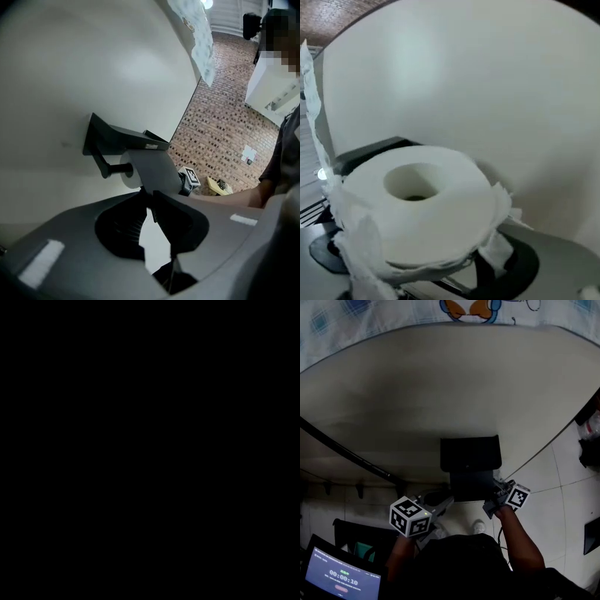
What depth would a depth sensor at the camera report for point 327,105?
20 cm

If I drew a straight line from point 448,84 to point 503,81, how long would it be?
5 cm

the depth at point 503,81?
10 cm

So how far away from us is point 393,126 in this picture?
15 cm

